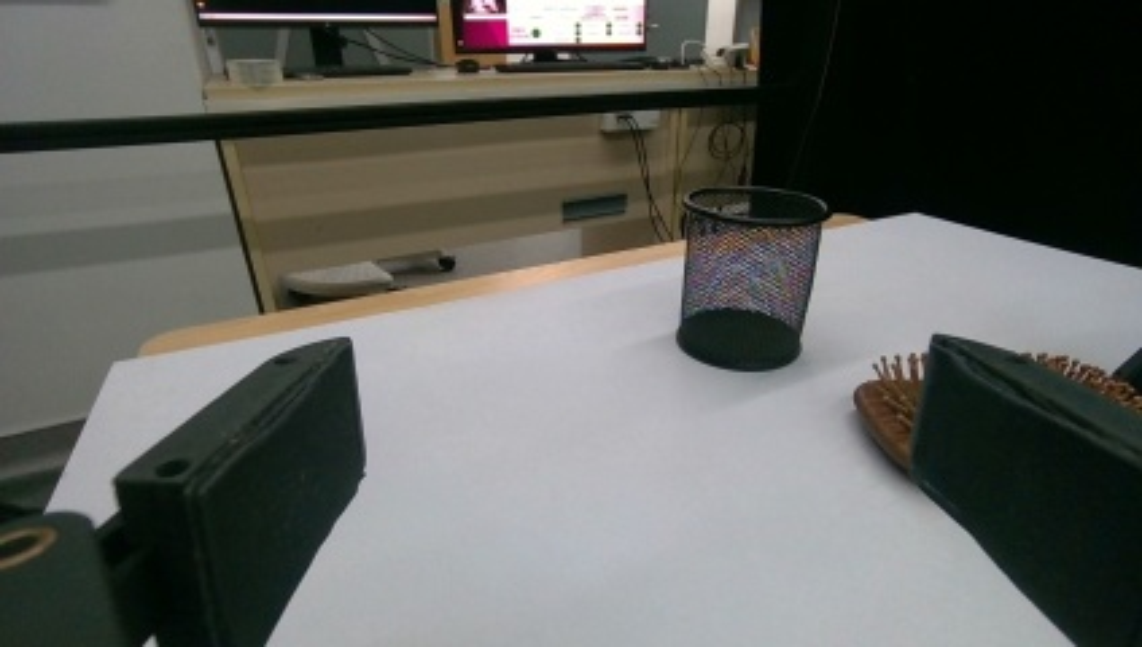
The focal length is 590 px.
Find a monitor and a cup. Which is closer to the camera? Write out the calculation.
Monitor: at (540, 28), depth ≈ 172.9 cm
Cup: at (750, 222), depth ≈ 32.7 cm
Comparison: 32.7 < 172.9
Closer: cup
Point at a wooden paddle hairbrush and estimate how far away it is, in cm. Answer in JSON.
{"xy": [887, 397], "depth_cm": 30.6}
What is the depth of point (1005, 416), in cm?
7.3
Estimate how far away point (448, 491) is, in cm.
27.2
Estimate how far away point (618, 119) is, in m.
1.597
